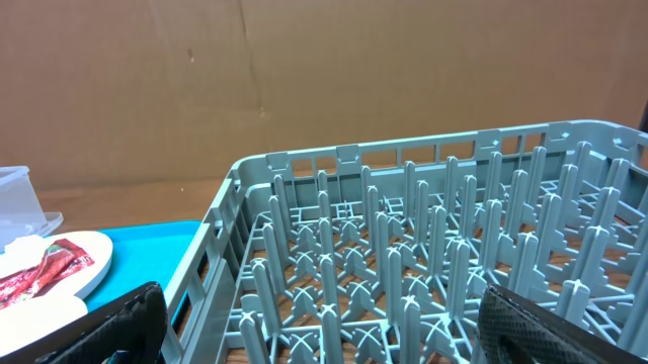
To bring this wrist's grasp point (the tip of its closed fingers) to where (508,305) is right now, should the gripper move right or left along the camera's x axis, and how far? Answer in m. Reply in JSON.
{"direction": "right", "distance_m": 0.047}

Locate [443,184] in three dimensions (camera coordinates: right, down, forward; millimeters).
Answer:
(166, 6, 442)

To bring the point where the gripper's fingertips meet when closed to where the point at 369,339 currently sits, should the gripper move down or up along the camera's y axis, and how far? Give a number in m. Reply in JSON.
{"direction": "down", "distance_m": 0.089}

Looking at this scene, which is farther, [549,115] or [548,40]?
[549,115]

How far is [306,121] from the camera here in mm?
597

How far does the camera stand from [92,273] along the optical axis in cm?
38.7

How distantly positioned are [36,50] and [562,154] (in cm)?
85.9

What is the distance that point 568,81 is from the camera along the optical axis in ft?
1.77

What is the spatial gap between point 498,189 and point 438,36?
267mm

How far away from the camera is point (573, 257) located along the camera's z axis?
1.102 ft

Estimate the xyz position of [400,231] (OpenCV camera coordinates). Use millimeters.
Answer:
(96, 61, 396)

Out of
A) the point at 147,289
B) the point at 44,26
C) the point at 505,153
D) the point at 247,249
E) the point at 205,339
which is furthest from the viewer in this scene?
the point at 44,26

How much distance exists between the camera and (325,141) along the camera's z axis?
610 mm

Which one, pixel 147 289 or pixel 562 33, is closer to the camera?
pixel 147 289

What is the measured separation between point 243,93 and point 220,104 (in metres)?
0.05

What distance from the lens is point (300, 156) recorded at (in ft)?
1.45

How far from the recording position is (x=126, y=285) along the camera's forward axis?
1.262 ft

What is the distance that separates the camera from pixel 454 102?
565 mm

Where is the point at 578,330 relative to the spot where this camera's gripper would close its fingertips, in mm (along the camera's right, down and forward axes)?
(52, -5, -29)

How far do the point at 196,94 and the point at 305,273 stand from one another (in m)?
0.40

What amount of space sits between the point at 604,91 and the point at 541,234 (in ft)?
1.31

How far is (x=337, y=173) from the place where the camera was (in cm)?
45.1

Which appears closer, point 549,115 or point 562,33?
point 562,33

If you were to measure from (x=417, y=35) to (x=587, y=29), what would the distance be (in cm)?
26.1

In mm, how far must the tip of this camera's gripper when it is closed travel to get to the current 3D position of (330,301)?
185

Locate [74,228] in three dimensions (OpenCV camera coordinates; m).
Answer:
(-0.405, 0.078, 0.534)

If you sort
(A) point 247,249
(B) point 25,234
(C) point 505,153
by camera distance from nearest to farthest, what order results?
(A) point 247,249
(C) point 505,153
(B) point 25,234
